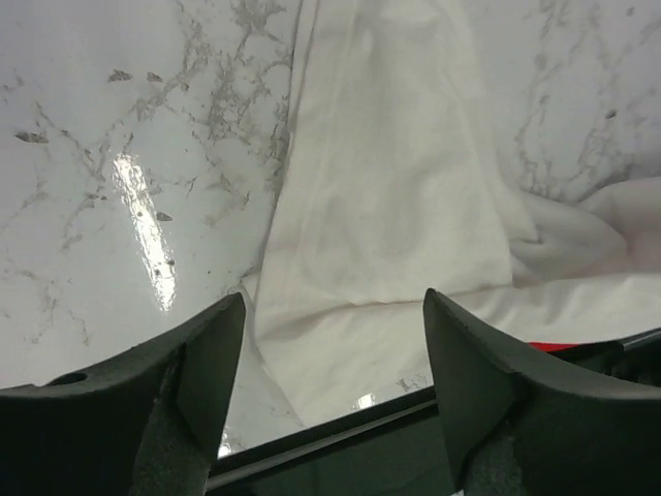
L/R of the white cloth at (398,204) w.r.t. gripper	Right.
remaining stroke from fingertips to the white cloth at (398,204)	15.2 centimeters.
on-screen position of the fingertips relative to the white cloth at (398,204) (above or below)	Below.
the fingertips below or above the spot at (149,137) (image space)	Below.
